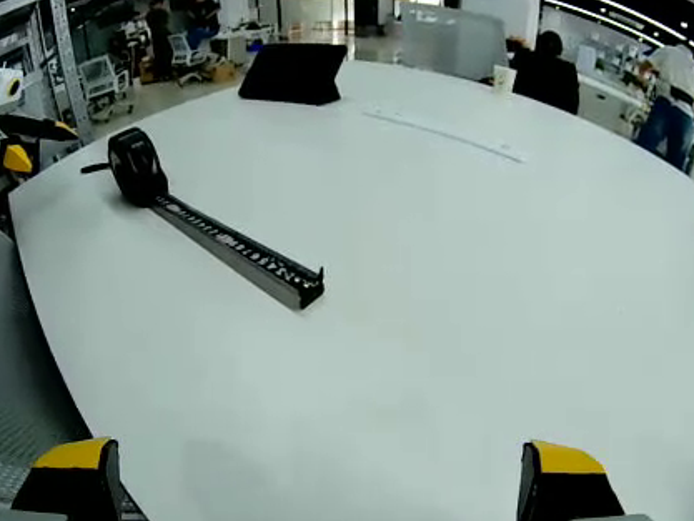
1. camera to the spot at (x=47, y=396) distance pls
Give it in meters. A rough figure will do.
0.17 m.
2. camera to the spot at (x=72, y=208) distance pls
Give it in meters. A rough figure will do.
0.37 m.
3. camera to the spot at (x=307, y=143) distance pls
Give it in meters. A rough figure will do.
0.45 m.
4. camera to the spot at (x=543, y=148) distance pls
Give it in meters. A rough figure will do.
0.47 m.
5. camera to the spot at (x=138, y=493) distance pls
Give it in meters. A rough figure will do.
0.13 m.
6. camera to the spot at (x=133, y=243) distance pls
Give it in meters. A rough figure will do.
0.29 m.
